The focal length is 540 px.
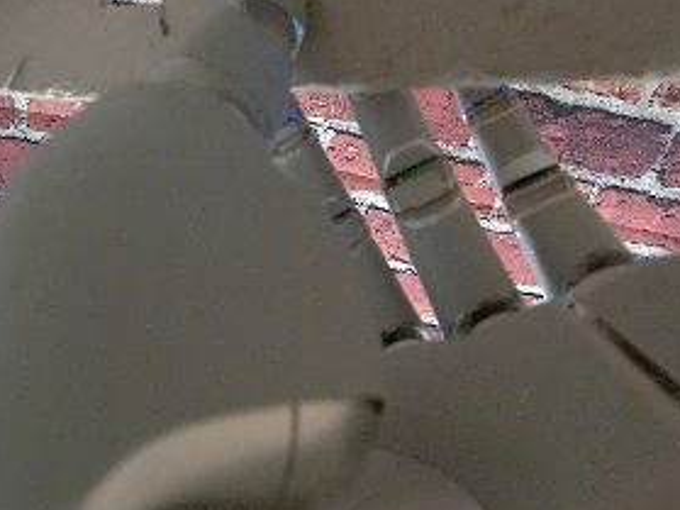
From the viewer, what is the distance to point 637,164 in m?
0.552

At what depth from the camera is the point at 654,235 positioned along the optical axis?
598 millimetres

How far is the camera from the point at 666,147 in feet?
1.785

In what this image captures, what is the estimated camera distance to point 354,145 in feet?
1.711
